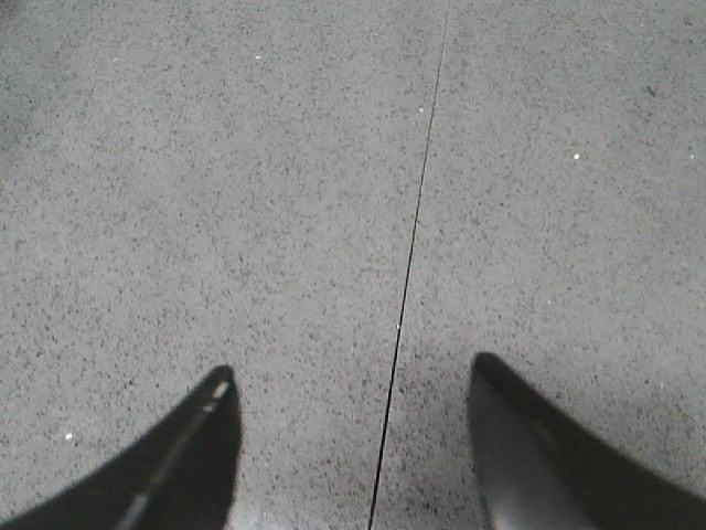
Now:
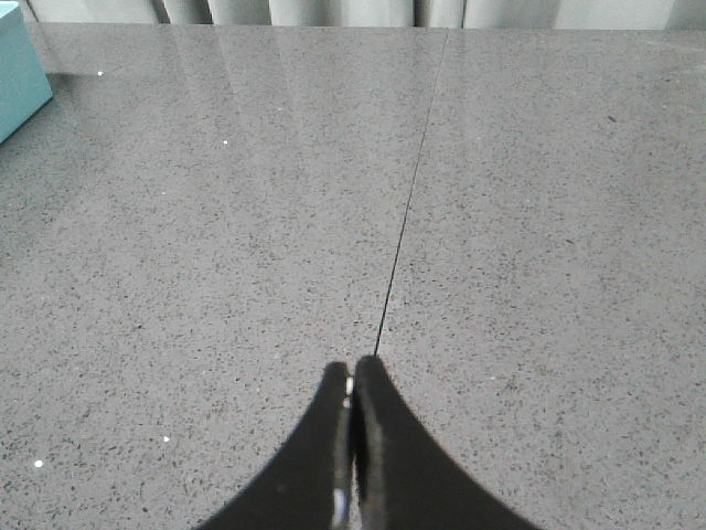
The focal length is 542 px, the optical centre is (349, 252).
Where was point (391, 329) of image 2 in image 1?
[401, 392]
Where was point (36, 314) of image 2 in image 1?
[12, 365]
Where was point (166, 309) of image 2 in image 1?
[155, 362]
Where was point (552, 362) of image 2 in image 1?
hidden
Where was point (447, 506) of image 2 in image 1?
on the gripper
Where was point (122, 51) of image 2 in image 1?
out of view
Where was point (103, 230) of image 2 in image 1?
[67, 245]
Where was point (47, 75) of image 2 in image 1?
out of view
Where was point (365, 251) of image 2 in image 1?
[370, 284]
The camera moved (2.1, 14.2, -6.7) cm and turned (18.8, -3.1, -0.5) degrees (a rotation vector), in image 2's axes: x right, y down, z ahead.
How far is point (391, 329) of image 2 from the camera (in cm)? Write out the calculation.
Match in image 1: (401, 392)
Lens distortion: small
With the camera's turn undone = (401, 392) rotated by (-18.8, 3.1, 0.5) degrees = (439, 611)
Disparity in y = 611 - 329 = 282 px
Pixels from centre = 611 - 252 = 359 px
Depth = (focal length * move down - pixels from centre * move ahead) / disparity = (542 * 14.2 - 359 * (-6.7)) / 282 = (7696.4 - (-2405.3)) / 282 = 10101.7 / 282 = 35.8 cm
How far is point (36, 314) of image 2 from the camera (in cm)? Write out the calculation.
Match in image 1: (12, 365)
Lens distortion: small
With the camera's turn undone = (12, 365) rotated by (-18.8, 3.1, 0.5) degrees = (9, 561)
Disparity in y = 561 - 314 = 247 px
Pixels from centre = 561 - 252 = 309 px
Depth = (focal length * move down - pixels from centre * move ahead) / disparity = (542 * 14.2 - 309 * (-6.7)) / 247 = (7696.4 - (-2070.3)) / 247 = 9766.7 / 247 = 39.5 cm
